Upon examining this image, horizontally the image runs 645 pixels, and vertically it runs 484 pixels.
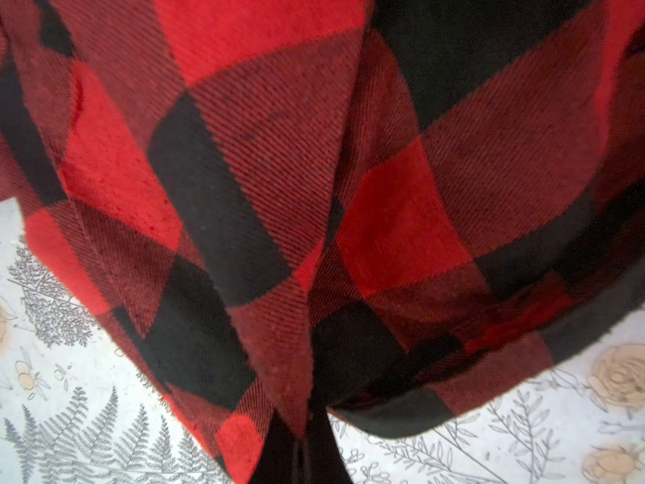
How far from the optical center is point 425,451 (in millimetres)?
133

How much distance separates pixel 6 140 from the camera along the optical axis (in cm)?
10.2

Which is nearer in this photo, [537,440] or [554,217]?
[554,217]

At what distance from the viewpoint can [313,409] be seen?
7.7 centimetres

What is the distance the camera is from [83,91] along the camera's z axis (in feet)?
0.289

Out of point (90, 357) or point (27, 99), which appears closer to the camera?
point (27, 99)

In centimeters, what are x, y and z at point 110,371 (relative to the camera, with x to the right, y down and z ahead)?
(-11.5, 6.5, 13.9)

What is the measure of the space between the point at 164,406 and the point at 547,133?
0.199 meters

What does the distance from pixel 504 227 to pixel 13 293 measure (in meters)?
0.237

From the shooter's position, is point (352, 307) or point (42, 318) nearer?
point (352, 307)

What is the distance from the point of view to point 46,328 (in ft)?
0.450

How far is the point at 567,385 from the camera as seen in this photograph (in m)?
0.121

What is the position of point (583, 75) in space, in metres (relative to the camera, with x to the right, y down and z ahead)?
(0.077, -0.047, 0.087)

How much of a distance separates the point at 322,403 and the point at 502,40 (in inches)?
4.48

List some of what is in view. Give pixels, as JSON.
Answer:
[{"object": "shirt", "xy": [295, 167]}]

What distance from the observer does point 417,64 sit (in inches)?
3.48

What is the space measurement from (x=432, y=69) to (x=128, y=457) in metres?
0.231

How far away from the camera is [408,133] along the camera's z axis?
0.096 meters
